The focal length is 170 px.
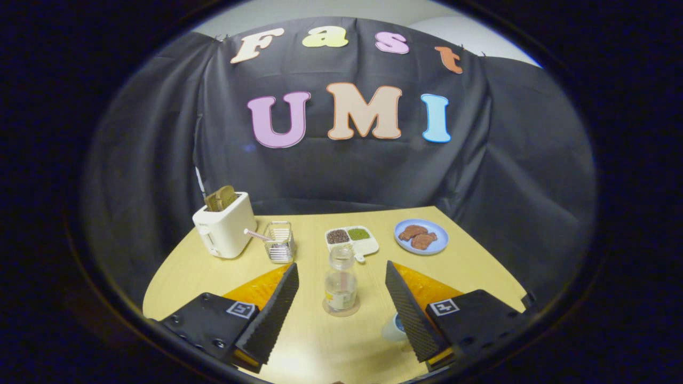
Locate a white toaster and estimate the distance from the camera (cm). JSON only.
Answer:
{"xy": [224, 224], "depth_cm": 37.7}

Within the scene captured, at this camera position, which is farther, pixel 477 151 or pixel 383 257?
pixel 477 151

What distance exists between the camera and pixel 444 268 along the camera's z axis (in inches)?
16.18

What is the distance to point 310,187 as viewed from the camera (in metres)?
0.81

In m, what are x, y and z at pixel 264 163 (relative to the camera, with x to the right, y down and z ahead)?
(-0.384, -0.189, 0.736)

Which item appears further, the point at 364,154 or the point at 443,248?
the point at 364,154

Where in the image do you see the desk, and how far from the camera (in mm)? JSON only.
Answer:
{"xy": [470, 266], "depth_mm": 387}

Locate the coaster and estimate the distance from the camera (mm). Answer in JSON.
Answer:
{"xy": [341, 309], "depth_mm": 299}

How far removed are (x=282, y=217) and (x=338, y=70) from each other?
31.20 inches

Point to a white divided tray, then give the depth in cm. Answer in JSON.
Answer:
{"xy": [352, 239], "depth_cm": 53.3}

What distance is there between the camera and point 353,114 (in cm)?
68.9

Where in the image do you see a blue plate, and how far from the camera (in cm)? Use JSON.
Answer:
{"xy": [421, 237], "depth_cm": 53.6}

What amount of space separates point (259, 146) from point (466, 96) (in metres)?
1.21

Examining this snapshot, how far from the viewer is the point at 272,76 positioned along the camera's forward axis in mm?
555

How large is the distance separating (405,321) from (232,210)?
0.50 m

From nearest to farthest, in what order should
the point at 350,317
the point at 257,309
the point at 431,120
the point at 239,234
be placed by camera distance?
the point at 257,309 < the point at 350,317 < the point at 239,234 < the point at 431,120

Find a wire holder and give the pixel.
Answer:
(279,242)

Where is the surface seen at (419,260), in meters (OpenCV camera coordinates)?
(0.215, 0.209, 0.460)

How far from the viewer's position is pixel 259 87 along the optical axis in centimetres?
57.1

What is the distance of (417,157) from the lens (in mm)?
800

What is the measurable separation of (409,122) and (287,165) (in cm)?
62.8

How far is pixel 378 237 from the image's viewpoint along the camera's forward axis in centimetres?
56.6

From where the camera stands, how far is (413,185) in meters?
0.85
